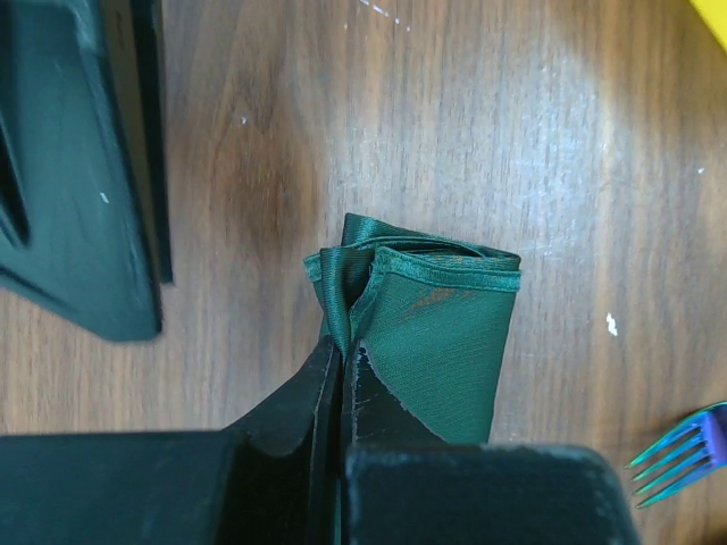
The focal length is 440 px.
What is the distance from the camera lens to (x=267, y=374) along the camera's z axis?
18.5 cm

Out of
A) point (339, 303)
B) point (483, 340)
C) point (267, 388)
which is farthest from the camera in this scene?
point (267, 388)

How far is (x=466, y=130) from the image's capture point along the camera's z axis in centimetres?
17.4

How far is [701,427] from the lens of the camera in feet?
0.56

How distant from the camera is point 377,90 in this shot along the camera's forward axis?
0.18m

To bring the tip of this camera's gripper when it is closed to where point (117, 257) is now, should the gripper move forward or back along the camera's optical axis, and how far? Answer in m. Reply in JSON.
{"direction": "back", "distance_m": 0.054}

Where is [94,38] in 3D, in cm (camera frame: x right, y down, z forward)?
(-4.3, -3.7, 6.8)

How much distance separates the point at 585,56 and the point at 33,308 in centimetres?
25.2

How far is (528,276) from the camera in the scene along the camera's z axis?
17.5cm

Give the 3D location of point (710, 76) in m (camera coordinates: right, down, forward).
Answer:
(0.129, -0.076, 0.166)

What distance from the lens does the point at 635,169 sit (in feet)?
0.56

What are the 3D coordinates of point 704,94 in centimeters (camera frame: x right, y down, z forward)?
(12.7, -6.9, 16.7)

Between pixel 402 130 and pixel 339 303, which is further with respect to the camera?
pixel 402 130

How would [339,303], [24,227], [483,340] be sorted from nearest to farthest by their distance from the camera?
[24,227] → [339,303] → [483,340]

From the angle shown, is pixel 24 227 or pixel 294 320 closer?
pixel 24 227

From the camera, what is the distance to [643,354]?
0.570ft

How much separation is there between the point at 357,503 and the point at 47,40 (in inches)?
3.35

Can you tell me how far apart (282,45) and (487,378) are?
0.508 feet

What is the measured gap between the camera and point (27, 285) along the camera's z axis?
0.09 metres

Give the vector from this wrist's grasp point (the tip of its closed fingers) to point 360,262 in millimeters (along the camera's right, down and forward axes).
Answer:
(5, -29, 4)

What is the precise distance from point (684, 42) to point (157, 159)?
191mm

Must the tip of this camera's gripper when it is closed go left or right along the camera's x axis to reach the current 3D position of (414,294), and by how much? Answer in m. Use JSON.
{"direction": "right", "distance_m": 0.023}

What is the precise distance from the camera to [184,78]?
18.1cm

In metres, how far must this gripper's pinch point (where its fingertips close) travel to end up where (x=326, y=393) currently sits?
0.05

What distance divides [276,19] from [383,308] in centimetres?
12.4

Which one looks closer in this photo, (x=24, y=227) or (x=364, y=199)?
(x=24, y=227)

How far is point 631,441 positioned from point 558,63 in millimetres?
153
